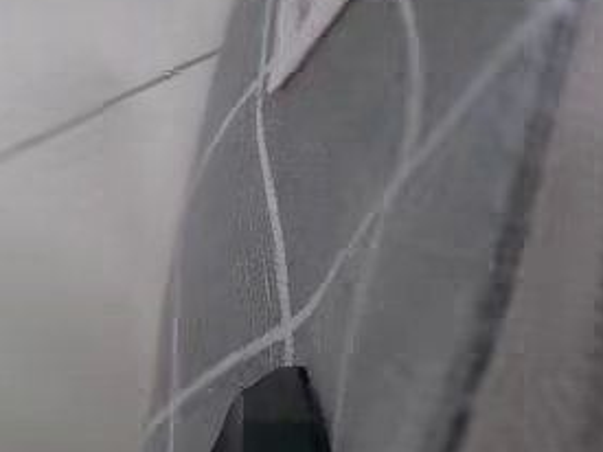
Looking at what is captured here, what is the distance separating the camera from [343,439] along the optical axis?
0.072 m

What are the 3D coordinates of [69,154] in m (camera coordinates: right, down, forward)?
(-0.070, -0.021, 0.261)

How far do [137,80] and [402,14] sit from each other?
0.633 ft

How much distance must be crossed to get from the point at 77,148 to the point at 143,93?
0.030m

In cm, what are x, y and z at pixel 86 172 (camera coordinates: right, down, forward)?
(-6.3, -1.6, 25.5)

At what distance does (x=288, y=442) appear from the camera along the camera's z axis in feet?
0.237

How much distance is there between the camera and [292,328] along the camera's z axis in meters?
0.098

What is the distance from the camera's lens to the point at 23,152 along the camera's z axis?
0.857 feet

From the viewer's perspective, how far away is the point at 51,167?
0.257 m

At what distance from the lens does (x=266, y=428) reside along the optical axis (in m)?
0.073

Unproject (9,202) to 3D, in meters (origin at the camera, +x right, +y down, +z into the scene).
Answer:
(-0.083, -0.007, 0.244)

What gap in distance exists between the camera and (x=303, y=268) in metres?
0.100

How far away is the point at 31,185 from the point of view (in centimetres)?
25.0

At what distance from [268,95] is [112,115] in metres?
0.154

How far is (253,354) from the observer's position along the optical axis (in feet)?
0.352
